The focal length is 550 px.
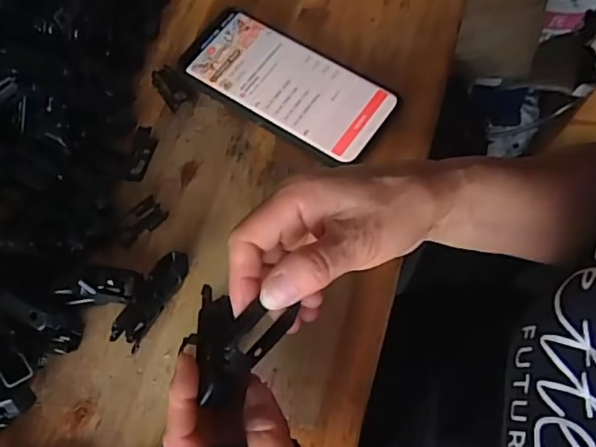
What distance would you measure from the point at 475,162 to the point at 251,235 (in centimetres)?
12.5

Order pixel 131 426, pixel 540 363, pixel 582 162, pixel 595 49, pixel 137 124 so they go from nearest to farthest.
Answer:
pixel 540 363 → pixel 131 426 → pixel 582 162 → pixel 137 124 → pixel 595 49

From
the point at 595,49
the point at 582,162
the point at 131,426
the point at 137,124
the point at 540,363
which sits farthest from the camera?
the point at 595,49

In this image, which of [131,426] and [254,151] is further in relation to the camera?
[254,151]

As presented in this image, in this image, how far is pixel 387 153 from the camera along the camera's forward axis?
0.425 metres

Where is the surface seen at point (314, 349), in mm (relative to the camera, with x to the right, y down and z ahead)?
(9, 85, 361)

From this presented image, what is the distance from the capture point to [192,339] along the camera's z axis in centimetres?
34.1

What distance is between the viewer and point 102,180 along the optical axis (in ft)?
1.301

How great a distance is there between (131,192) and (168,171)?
0.107ft

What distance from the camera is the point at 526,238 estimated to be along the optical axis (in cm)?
35.5

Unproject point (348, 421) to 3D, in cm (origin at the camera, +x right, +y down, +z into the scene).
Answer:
(3.0, 12.5, 33.6)

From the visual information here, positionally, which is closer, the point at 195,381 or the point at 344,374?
the point at 195,381

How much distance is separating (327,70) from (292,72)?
0.089 feet

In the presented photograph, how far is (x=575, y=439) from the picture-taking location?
0.231m

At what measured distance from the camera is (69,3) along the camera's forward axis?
1.360 feet

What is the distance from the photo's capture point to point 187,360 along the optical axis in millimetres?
266

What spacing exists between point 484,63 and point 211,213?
0.457 meters

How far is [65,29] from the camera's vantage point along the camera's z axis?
1.345ft

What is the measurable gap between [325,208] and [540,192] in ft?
0.441

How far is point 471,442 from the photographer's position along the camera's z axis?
343mm

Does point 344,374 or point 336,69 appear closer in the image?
point 344,374

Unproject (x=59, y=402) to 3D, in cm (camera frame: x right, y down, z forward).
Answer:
(-15.8, 11.7, 32.9)

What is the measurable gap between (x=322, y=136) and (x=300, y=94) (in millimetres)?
40
